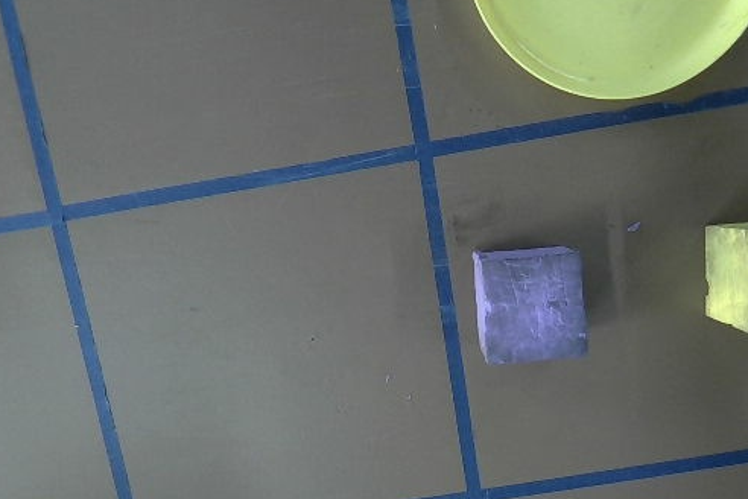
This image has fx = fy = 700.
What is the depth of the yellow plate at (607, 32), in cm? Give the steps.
True span ≈ 14.7 cm
Opposite edges: (491, 31), (741, 31)
Span in pixels = 741 - 491 = 250 px
Depth = focal length · true span / span in pixels = 700 · 14.7 / 250 = 41.2 cm
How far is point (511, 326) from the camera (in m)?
0.41
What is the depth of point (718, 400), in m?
0.48
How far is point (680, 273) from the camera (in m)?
0.46
